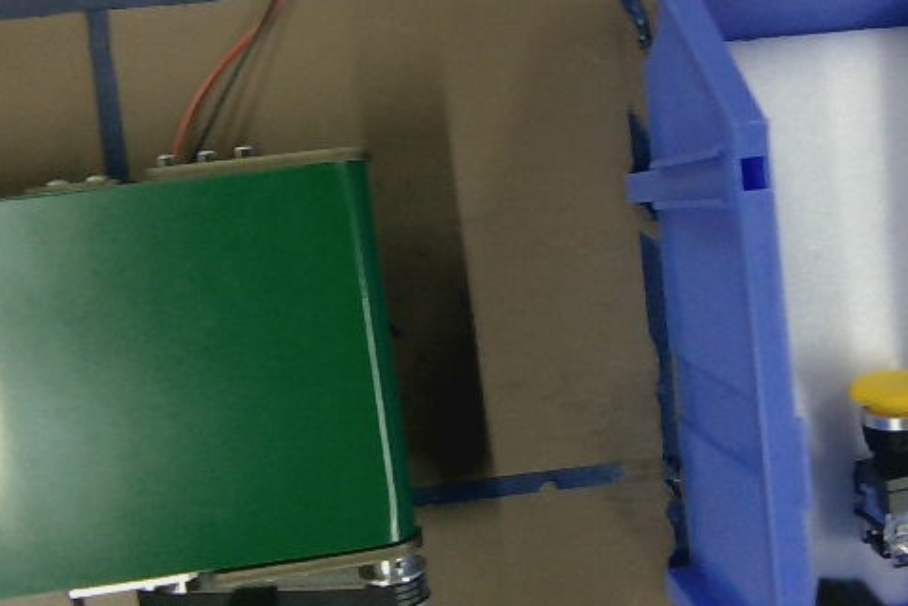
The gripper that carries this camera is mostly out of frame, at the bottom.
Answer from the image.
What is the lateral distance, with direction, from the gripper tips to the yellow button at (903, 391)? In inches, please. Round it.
right 7

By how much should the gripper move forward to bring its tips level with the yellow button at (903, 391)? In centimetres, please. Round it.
21

